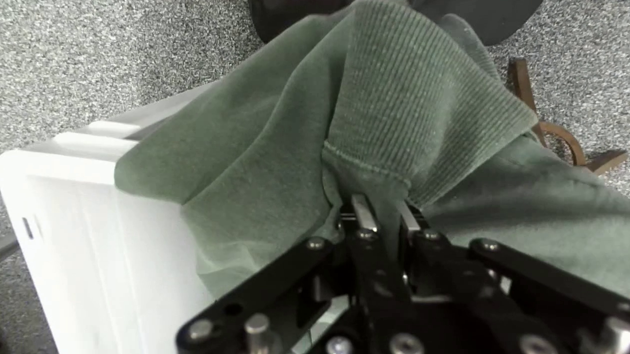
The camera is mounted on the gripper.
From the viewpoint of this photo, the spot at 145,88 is 0.938 m away.
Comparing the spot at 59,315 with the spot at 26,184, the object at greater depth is the spot at 59,315.
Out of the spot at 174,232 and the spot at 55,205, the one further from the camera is the spot at 174,232.
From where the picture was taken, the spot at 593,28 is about 0.778 m away.
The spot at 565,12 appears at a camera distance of 0.772 m.
